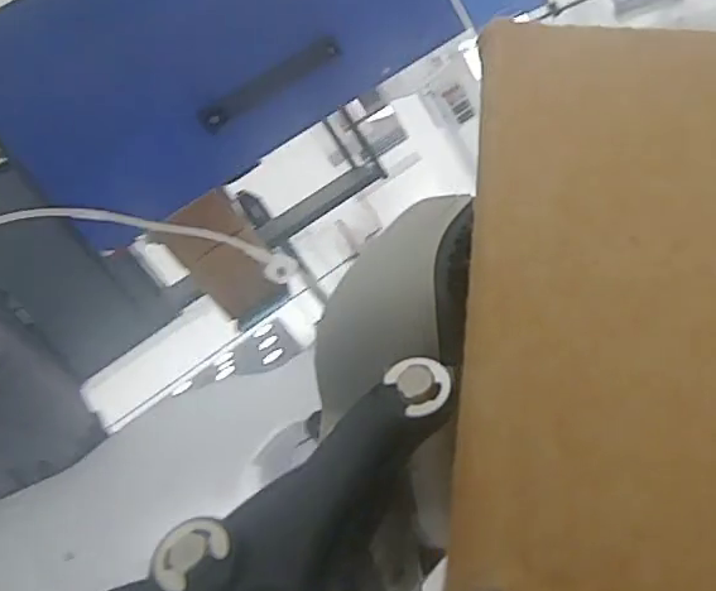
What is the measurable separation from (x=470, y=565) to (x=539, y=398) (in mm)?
18

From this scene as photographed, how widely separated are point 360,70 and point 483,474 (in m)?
0.574

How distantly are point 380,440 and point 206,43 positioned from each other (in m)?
0.519

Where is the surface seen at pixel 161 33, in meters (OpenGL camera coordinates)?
(-0.157, 0.209, -0.510)

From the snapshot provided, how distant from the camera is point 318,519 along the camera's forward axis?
0.237 feet

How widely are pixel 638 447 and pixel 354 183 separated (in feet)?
6.333

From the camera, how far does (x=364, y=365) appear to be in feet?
0.328

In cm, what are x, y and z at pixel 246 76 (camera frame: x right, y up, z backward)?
(-9.7, 19.2, -55.0)

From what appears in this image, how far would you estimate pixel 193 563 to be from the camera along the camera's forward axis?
2.99 inches

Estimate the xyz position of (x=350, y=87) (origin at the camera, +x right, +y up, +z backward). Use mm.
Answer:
(-8, 200, -588)

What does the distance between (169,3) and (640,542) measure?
0.543 meters

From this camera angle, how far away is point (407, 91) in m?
6.536

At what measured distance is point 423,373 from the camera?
8.2 cm

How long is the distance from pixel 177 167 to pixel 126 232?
73 mm

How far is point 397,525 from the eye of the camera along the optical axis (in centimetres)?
7.8

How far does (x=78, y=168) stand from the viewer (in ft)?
1.789

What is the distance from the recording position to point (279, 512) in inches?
3.00

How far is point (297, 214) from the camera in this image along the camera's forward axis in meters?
2.050
